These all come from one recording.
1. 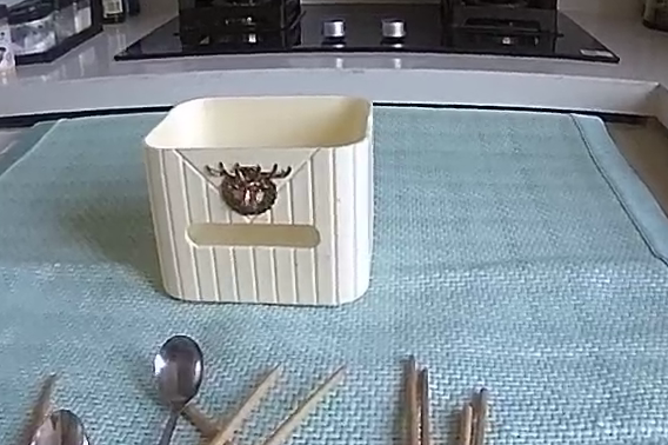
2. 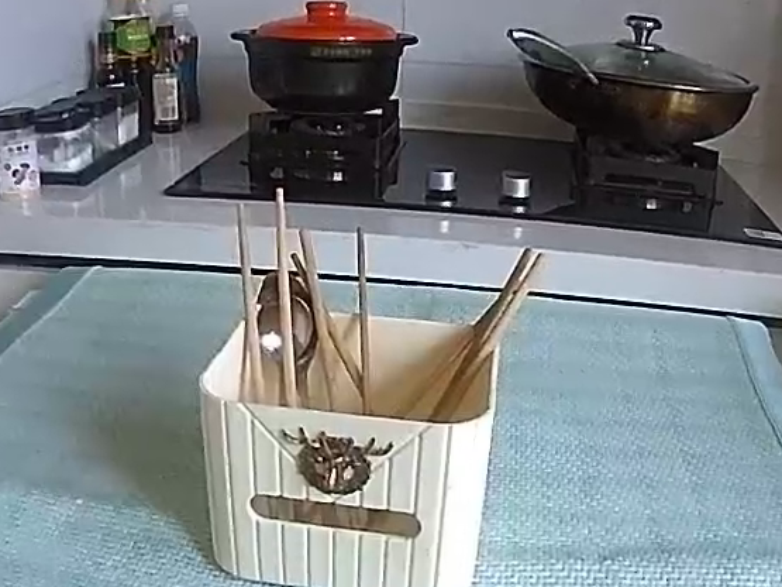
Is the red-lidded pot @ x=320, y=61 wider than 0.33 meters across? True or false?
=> false
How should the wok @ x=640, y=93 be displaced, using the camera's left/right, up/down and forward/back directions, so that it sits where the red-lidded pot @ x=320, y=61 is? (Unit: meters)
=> left 0.382, then up 0.068, then forward 0.114
